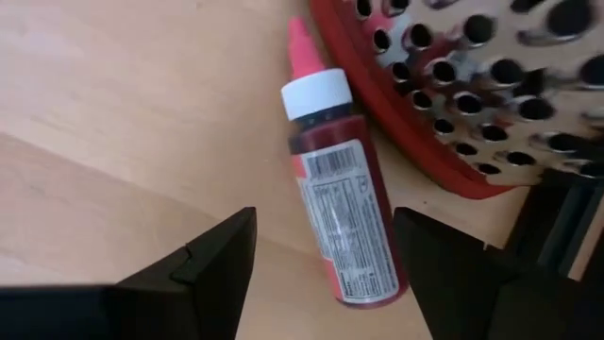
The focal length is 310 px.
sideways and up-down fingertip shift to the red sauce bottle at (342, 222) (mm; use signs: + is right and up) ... +5, -6
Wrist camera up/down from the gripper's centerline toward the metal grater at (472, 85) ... up
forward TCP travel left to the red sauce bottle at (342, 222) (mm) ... 8
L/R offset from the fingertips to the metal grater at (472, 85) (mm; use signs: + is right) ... +42
